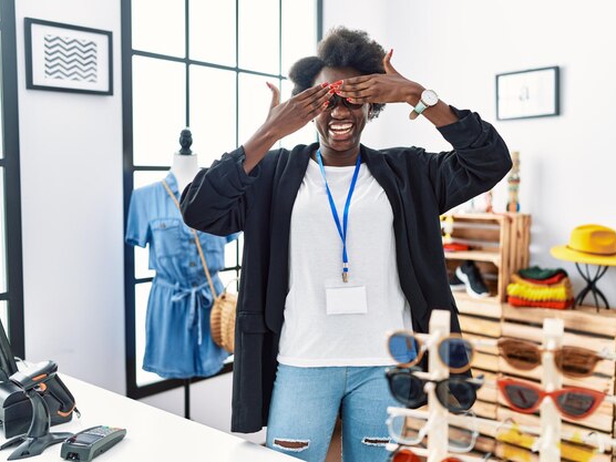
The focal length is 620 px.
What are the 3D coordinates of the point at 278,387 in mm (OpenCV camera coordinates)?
(-72, 385, 1539)

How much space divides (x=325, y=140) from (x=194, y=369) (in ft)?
4.63

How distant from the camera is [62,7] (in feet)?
8.32

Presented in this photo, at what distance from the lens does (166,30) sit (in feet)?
10.1

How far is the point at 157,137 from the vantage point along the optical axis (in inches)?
121

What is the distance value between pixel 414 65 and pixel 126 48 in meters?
1.93

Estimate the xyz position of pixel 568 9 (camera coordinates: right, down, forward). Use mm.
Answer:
(1370, -1164, 3297)

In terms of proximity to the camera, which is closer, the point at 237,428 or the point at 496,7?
the point at 237,428

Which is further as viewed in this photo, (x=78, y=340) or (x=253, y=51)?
(x=253, y=51)

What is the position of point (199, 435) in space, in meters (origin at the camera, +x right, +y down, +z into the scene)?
(-0.26, 0.50, 1.51)

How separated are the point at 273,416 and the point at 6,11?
1878 millimetres

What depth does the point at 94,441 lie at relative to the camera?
1.39m

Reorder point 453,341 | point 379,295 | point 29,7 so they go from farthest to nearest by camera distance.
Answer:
point 29,7
point 379,295
point 453,341

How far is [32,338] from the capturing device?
2.52 m

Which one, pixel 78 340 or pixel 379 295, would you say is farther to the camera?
pixel 78 340

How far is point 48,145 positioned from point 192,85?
0.93 meters

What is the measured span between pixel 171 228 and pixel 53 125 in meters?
0.63

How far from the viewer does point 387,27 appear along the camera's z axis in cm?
417

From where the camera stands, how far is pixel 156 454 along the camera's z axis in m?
1.41

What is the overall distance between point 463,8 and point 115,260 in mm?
2506

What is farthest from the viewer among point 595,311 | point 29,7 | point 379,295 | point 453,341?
point 595,311

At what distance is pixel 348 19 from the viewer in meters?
4.00

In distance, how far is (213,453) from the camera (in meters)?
1.41
